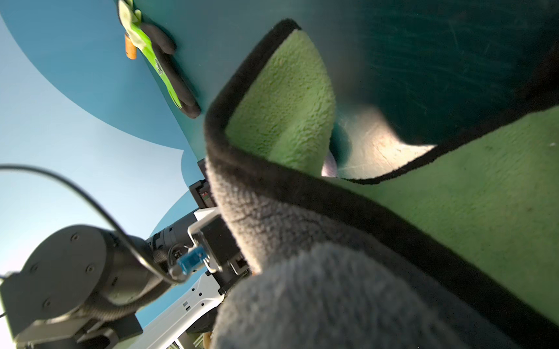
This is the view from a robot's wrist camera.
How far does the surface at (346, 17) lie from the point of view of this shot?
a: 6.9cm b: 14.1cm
b

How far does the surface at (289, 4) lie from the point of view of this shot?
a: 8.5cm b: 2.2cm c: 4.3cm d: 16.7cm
d

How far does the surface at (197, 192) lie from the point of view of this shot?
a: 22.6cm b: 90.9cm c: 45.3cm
a

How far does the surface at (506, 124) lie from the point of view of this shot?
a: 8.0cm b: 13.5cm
a

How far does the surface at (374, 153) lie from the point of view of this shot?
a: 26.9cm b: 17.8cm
b

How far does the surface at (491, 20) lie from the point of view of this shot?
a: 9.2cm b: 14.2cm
a

